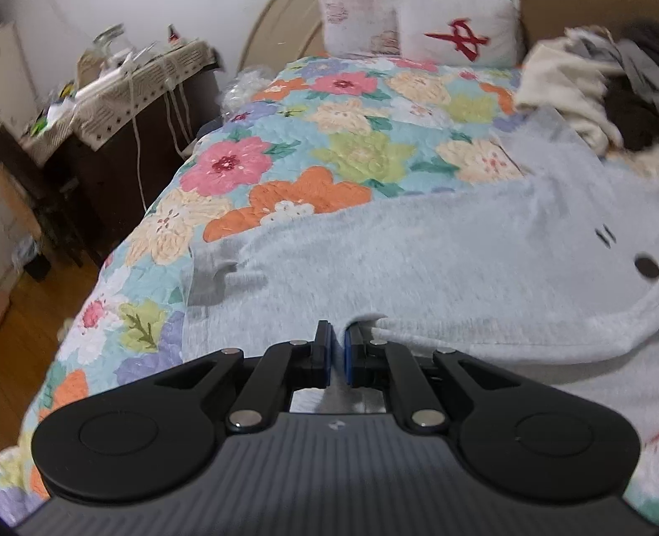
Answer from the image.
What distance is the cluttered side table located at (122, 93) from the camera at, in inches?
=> About 27.2 inches
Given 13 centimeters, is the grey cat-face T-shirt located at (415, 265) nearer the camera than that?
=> No
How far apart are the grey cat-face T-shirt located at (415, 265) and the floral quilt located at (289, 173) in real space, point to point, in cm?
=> About 22.4 centimeters
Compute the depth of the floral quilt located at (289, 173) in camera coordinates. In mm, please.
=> About 410 millimeters
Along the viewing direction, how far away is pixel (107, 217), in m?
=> About 1.086 meters
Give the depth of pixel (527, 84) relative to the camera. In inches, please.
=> About 15.5 inches
